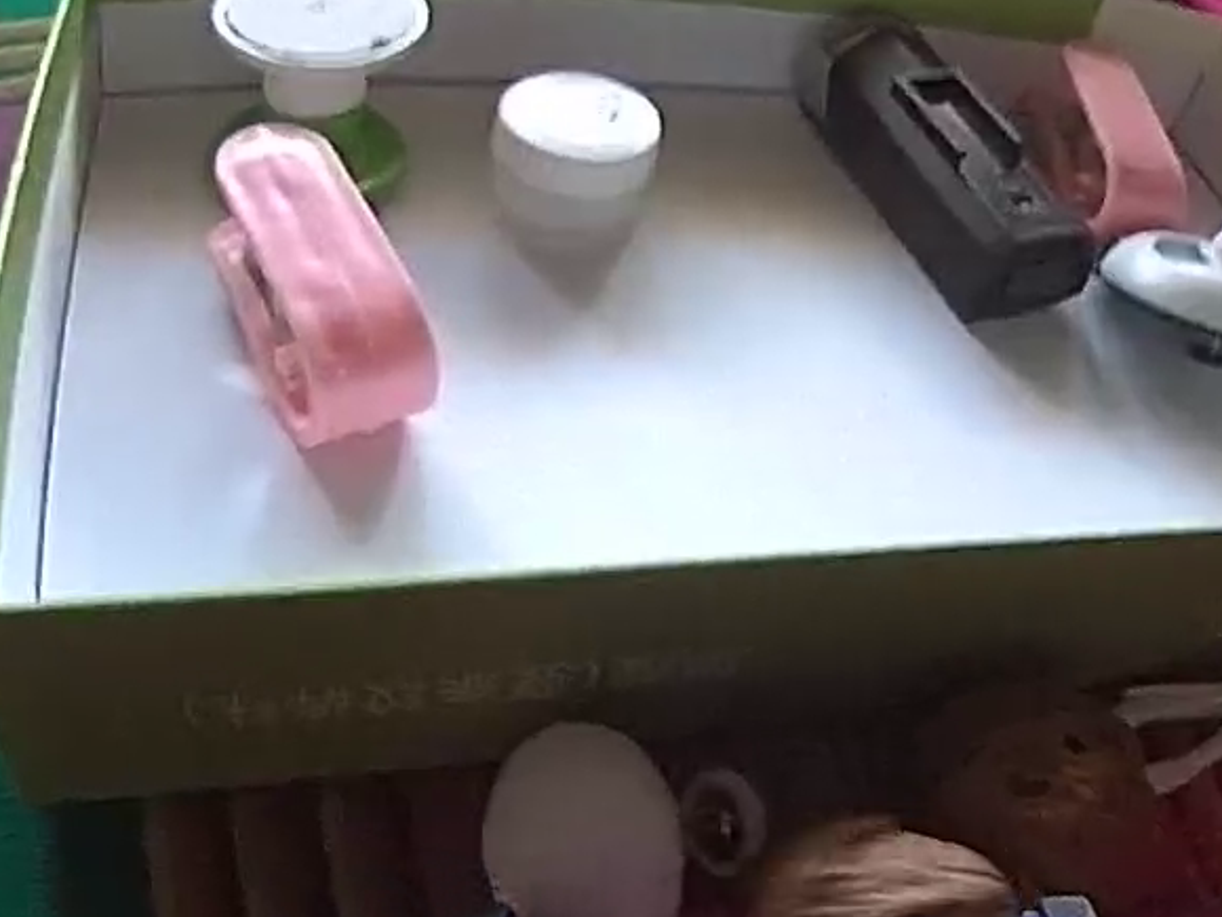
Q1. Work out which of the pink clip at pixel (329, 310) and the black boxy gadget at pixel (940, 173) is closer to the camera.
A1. The pink clip.

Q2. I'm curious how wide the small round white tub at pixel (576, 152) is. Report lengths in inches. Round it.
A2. 1 inch.

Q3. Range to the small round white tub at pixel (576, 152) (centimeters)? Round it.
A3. 19 centimeters.

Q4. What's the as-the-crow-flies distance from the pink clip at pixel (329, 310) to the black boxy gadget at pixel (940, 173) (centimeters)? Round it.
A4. 11 centimeters.

